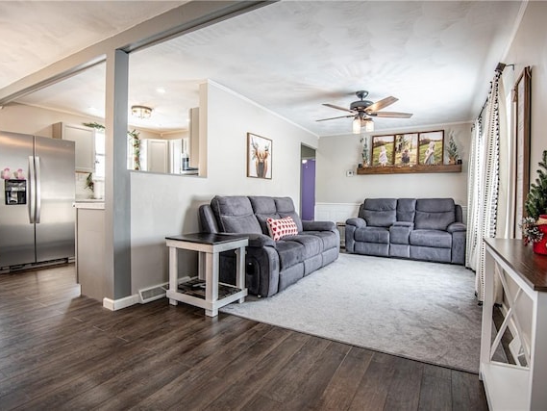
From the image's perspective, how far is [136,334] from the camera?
89.5 inches

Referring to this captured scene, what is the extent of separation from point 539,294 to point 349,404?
1093mm

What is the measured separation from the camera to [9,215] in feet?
13.7

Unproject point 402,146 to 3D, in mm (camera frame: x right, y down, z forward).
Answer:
(2612, -1186, 5924)

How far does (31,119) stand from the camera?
4952 millimetres

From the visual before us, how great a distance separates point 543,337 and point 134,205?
9.96ft

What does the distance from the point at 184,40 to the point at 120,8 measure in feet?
1.78

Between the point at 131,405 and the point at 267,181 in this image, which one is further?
the point at 267,181

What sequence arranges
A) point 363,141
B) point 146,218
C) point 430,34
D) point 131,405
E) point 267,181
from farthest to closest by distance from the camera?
point 363,141 → point 267,181 → point 146,218 → point 430,34 → point 131,405

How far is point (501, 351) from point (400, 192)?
14.2ft

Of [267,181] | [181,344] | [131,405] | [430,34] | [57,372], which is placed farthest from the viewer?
[267,181]

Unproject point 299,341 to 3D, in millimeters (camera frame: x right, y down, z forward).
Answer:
(191, 979, 2148)

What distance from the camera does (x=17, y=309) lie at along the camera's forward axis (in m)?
2.79

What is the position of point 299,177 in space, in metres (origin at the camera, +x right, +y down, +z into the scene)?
(0.54, -0.57, 6.12)

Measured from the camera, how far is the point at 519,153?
2295 millimetres

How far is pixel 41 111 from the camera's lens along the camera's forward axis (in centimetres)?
505

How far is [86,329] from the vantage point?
236 cm

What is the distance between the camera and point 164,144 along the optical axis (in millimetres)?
6323

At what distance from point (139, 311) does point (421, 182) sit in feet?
17.5

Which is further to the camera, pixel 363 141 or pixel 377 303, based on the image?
pixel 363 141

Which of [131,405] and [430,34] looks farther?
[430,34]

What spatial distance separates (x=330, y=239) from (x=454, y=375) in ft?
9.10

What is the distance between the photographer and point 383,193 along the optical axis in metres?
6.15
